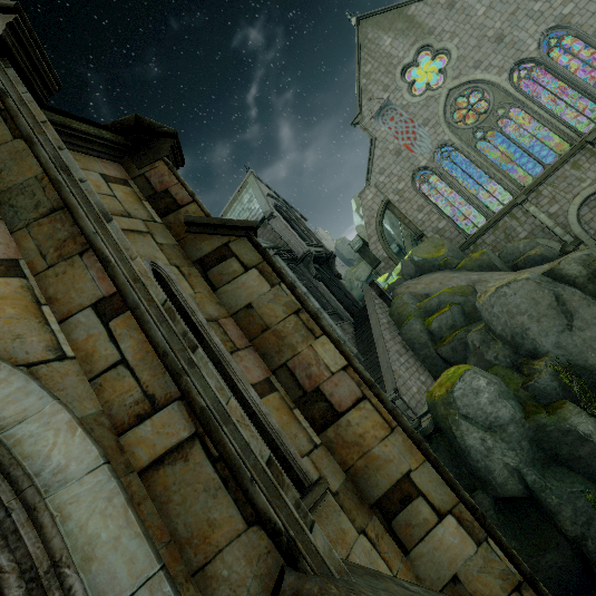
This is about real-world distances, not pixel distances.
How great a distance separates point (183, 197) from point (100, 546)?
459cm

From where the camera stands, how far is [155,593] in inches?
64.9

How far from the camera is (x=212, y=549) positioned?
191cm

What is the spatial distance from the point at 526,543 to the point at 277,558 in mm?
12843

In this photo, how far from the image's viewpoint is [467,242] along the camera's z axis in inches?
1100

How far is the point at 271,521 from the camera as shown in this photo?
1.95 m

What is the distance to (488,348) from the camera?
48.7 feet

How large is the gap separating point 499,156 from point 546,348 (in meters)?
55.4

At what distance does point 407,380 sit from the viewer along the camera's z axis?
17101 mm

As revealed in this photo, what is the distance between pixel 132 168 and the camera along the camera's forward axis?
17.8 ft

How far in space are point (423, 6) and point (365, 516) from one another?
1434 inches

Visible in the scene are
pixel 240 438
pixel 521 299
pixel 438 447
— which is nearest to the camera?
pixel 240 438

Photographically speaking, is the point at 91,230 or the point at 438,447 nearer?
the point at 91,230

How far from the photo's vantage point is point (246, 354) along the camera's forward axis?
4.21 meters

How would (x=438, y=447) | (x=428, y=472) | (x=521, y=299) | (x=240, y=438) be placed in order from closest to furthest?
(x=240, y=438) < (x=428, y=472) < (x=438, y=447) < (x=521, y=299)

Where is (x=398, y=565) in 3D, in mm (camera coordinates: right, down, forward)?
(973, 2627, 3469)

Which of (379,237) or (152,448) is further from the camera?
(379,237)

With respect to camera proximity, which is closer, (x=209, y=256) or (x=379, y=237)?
(x=209, y=256)

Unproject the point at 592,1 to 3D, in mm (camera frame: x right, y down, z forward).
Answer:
(18302, -18501, 24275)

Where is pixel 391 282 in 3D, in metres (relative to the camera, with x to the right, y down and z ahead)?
(6.69, -1.08, 26.42)

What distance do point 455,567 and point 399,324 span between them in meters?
18.7

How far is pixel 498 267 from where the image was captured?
23258mm

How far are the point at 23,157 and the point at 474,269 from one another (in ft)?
82.6
